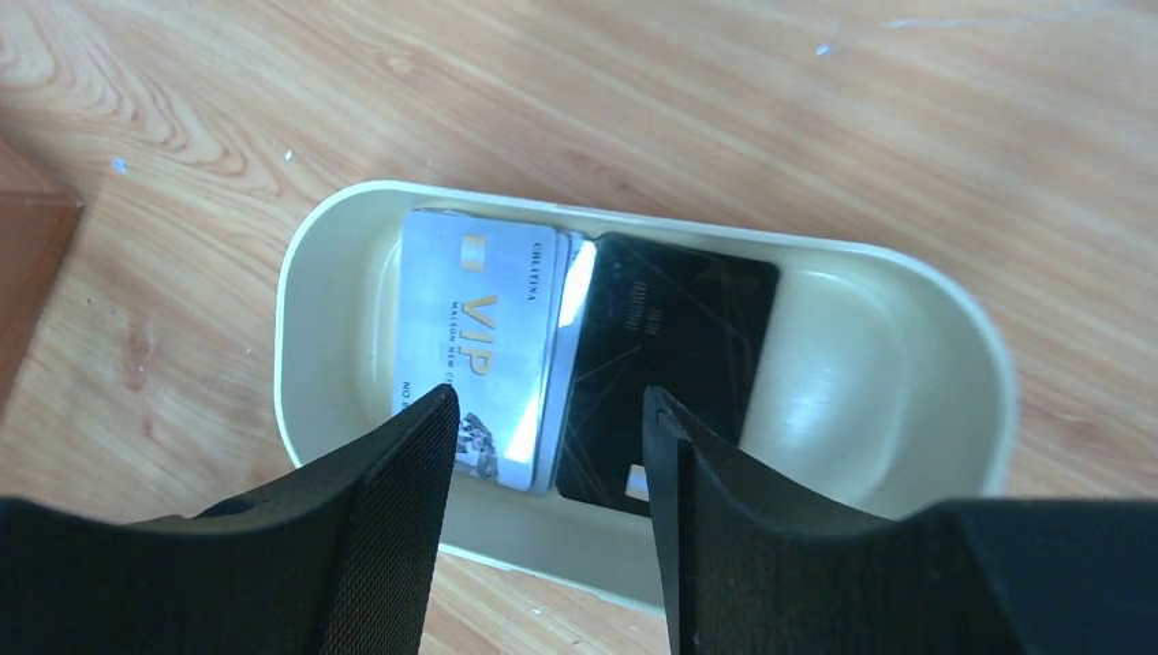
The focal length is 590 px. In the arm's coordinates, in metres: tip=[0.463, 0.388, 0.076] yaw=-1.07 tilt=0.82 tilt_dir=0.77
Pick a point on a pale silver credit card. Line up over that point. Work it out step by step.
Pale silver credit card: pixel (475, 276)
Going straight down, the gripper lands at: (589, 375)
Gap right in the picture ≈ -0.038 m
Gap up in the picture ≈ 0.031 m
Picture right, in the arm's axes = (cos(yaw), sin(yaw)) = (cos(-1.07), sin(-1.07)) = (0.480, -0.877)
Picture up, in the arm's axes = (-sin(yaw), cos(yaw)) = (0.877, 0.480)
Move = gap right * picture right + gap up * picture up = -0.038 * (0.480, -0.877) + 0.031 * (0.877, 0.480) = (0.009, 0.048) m
New position = tip + move = (0.463, 0.388) + (0.009, 0.048) = (0.472, 0.436) m
Distance to move = sqrt(0.009^2 + 0.048^2) = 0.049 m
Lined up before the move (within 0.02 m)? 0.049 >= 0.02, so no
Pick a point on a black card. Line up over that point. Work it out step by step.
Black card: pixel (678, 314)
Going straight down, the gripper lands at: (589, 375)
Gap right in the picture ≈ 0.028 m
Gap up in the picture ≈ 0.020 m
Picture right, in the arm's axes = (cos(yaw), sin(yaw)) = (cos(-1.07), sin(-1.07)) = (0.480, -0.877)
Picture up, in the arm's axes = (-sin(yaw), cos(yaw)) = (0.877, 0.480)
Move = gap right * picture right + gap up * picture up = 0.028 * (0.480, -0.877) + 0.020 * (0.877, 0.480) = (0.031, -0.015) m
New position = tip + move = (0.463, 0.388) + (0.031, -0.015) = (0.494, 0.373) m
Distance to move = sqrt(0.031^2 + (-0.015)^2) = 0.034 m
Lined up before the move (within 0.02 m)? 0.034 >= 0.02, so no
